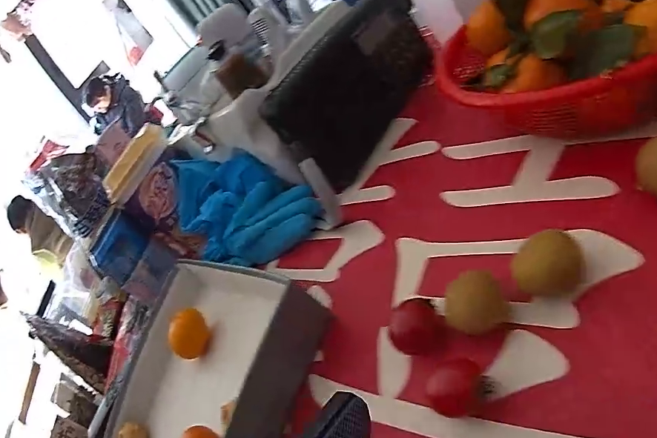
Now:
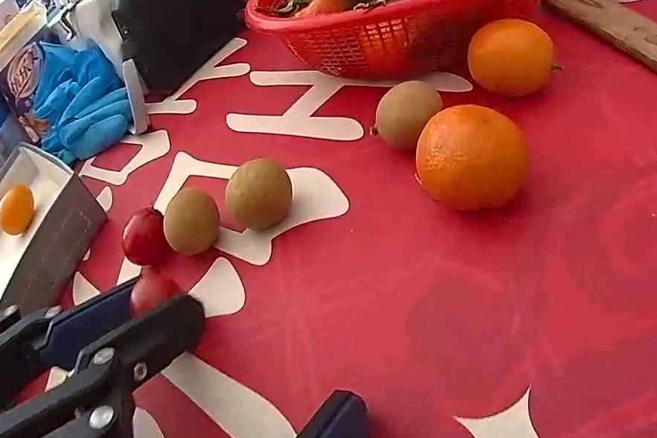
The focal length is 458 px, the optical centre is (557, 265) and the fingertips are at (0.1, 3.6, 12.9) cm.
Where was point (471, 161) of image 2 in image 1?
out of view
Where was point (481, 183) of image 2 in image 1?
out of view
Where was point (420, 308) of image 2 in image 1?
out of view
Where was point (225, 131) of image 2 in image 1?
[449, 209]
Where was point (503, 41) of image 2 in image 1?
out of view
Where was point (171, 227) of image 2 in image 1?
[461, 311]
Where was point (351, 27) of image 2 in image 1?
[598, 93]
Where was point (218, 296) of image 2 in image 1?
[531, 366]
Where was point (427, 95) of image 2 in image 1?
out of view
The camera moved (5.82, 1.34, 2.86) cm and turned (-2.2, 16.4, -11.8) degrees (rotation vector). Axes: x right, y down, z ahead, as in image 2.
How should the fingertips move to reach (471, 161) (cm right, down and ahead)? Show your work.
In image 1: out of view, so can't triangulate
Depth ≈ 13.0 cm
Right of the camera = (x − centre x) × depth / focal length = (471 − 557) × 13.0 / 458 = -2.4 cm
Down from the camera = (y − centre y) × depth / focal length = (161 − 265) × 13.0 / 458 = -3.0 cm
Offset = (right, down, depth) − fingertips = (-2.4, -3.0, 13.0) − (0.1, 3.6, 12.9) = (-2.5, -6.6, 0.1) cm
Is that point where the fingertips would close? no
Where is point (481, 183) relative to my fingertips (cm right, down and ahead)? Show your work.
In image 1: out of view, so can't triangulate
Depth ≈ 13.3 cm
Right of the camera = (x − centre x) × depth / focal length = (481 − 557) × 13.3 / 458 = -2.2 cm
Down from the camera = (y − centre y) × depth / focal length = (183 − 265) × 13.3 / 458 = -2.4 cm
Offset = (right, down, depth) − fingertips = (-2.2, -2.4, 13.3) − (0.1, 3.6, 12.9) = (-2.3, -6.0, 0.4) cm
Is that point where the fingertips would close? no
